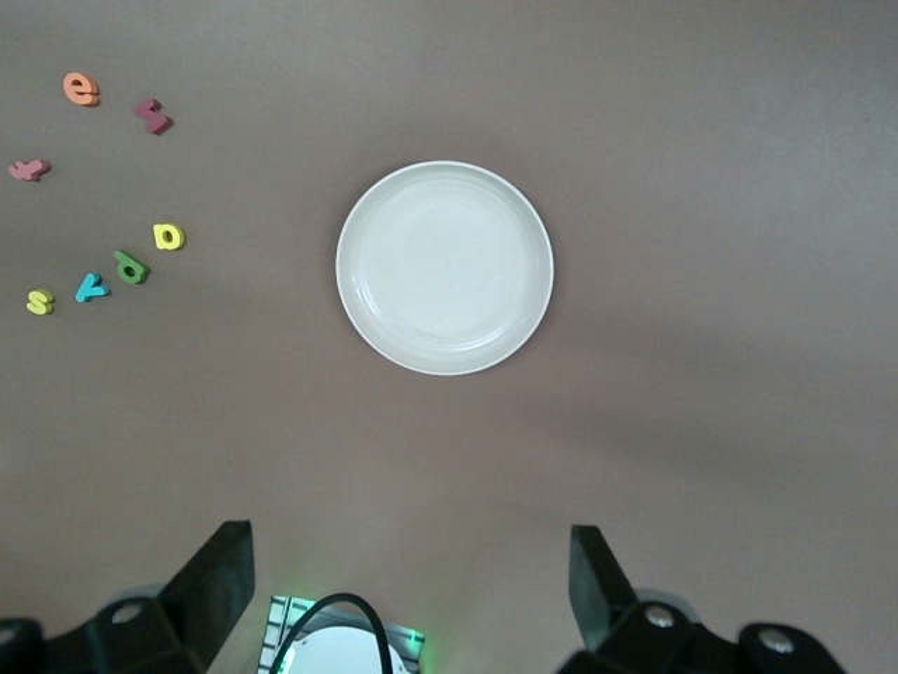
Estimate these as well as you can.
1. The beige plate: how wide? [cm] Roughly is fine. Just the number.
20
